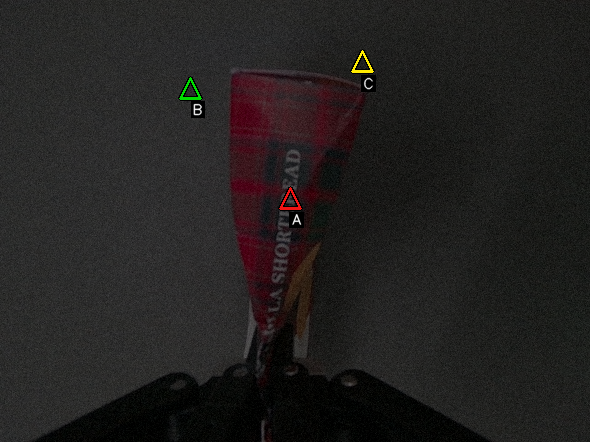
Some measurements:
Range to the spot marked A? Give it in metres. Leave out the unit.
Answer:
0.114
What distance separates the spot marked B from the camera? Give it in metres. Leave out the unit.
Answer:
0.220
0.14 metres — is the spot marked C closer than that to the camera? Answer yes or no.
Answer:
no
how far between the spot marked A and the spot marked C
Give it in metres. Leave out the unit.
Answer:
0.154
